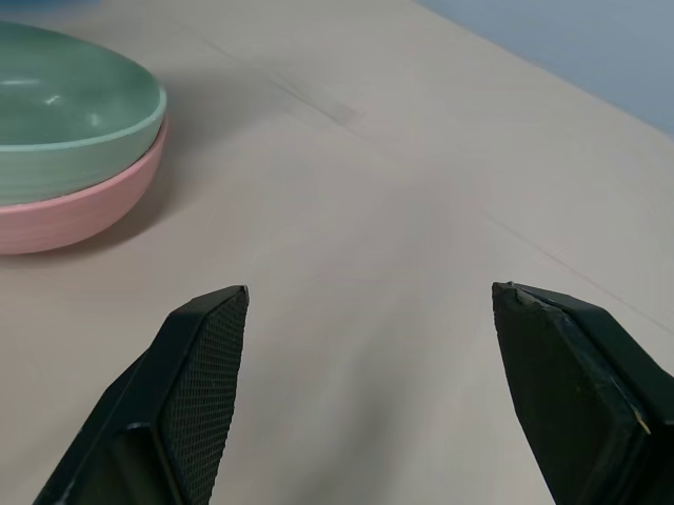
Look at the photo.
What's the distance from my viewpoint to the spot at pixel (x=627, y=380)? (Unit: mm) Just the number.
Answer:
60
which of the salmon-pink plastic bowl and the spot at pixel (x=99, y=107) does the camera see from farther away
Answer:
spot at pixel (x=99, y=107)
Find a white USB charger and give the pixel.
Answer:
No white USB charger in this image.
